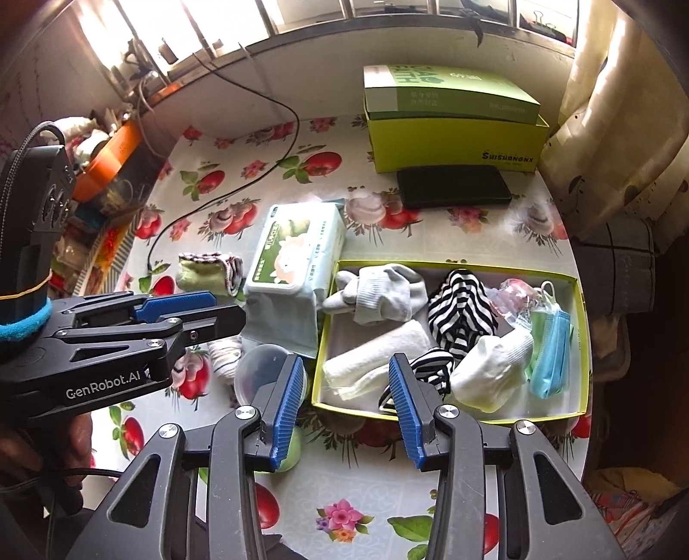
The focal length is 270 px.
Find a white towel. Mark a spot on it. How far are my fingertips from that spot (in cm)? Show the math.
Where the fingertips would meet: at (346, 365), depth ≈ 12.9 cm
White towel: at (343, 370), depth ≈ 24.1 cm
Ahead = object depth − fingertip depth = 24.1 − 12.9 = 11.2 cm
Right of the fingertips ≈ -0.2 cm
Down from the fingertips ≈ 3.6 cm
Distance = √(ahead² + right² + down²) = √(11.2² + (-0.2)² + 3.6²) = 11.8 cm
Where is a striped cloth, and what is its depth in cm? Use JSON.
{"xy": [460, 318], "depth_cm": 23.6}
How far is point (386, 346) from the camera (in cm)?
24.1
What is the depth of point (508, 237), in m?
0.290
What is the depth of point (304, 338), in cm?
25.7
